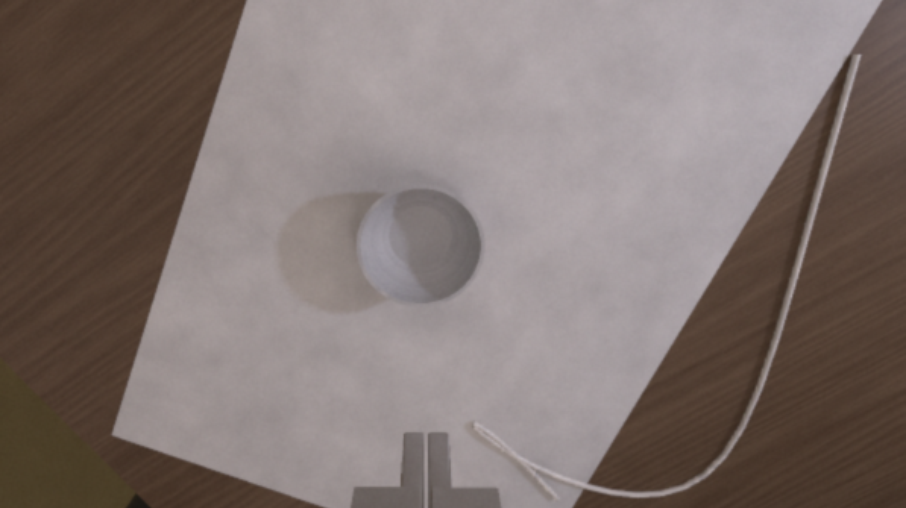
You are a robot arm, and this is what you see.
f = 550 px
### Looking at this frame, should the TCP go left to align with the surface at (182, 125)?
yes

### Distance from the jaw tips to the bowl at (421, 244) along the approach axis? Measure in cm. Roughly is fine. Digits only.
26

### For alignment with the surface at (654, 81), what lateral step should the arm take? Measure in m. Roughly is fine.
0.16 right

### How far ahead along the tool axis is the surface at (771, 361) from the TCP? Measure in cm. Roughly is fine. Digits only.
26

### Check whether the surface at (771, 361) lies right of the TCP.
yes

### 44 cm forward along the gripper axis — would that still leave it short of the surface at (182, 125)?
no

